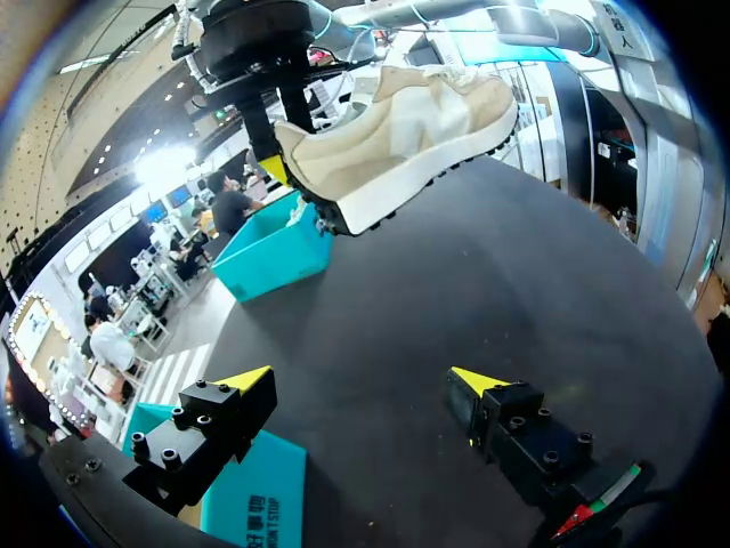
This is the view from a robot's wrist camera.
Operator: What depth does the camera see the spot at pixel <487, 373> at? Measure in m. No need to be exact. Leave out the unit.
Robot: 0.25
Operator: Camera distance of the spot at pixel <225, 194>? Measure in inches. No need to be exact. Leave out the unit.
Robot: 69
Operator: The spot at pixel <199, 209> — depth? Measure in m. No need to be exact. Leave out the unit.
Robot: 4.17
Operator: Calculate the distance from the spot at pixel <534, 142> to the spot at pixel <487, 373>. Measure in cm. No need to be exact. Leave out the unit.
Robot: 205
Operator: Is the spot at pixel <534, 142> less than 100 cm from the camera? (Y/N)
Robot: N
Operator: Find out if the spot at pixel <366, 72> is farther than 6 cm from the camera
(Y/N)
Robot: Y
